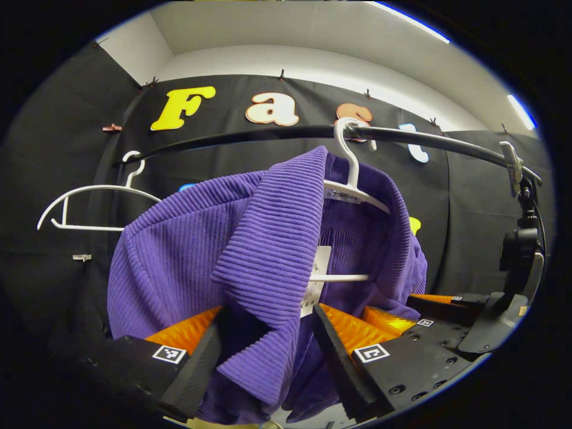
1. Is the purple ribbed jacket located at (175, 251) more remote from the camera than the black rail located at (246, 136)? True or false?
False.
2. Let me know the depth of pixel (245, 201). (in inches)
5.1 in.
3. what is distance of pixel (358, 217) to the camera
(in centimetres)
19.3 cm.
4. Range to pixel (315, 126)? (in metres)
0.188 m.
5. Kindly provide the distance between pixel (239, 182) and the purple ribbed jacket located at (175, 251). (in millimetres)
72 mm.
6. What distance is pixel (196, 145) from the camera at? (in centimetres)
23.3 cm.
